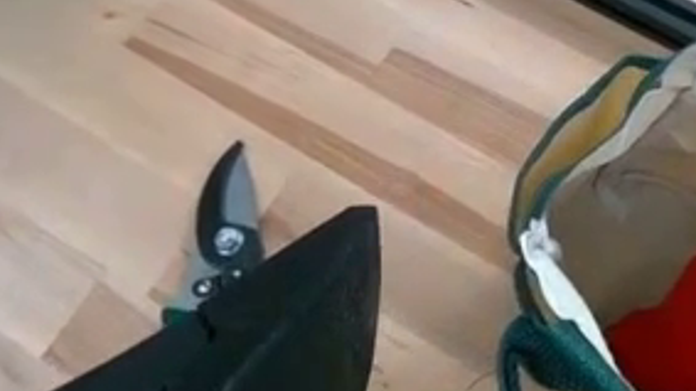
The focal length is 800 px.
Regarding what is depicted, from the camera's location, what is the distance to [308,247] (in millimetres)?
93

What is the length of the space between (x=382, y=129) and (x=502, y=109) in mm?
60

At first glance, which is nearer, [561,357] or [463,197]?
[561,357]

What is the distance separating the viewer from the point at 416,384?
35.5cm

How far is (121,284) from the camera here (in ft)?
1.264

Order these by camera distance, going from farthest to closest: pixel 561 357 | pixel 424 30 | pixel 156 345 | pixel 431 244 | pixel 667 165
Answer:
pixel 424 30 > pixel 431 244 > pixel 667 165 > pixel 561 357 > pixel 156 345

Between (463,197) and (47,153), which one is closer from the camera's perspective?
(463,197)

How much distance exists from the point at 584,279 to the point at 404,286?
0.080 meters

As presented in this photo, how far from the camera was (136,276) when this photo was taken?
386mm

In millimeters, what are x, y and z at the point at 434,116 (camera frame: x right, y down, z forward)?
(43, -39, 388)

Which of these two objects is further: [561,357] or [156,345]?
[561,357]

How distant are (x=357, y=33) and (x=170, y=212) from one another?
0.124 meters

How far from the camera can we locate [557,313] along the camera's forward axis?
0.701 ft

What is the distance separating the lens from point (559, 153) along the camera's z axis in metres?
0.263

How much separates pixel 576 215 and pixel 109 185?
21.8 centimetres

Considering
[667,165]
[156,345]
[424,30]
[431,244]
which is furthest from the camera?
[424,30]

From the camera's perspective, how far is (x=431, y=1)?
1.329 feet

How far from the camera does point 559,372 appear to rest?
0.212m

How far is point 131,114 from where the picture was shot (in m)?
0.408

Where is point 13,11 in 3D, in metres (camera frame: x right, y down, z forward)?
(-0.168, -0.096, 0.433)

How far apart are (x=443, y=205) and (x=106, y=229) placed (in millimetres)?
154

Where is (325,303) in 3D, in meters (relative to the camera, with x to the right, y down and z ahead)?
(-0.002, 0.011, 0.083)

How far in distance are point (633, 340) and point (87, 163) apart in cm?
26.3
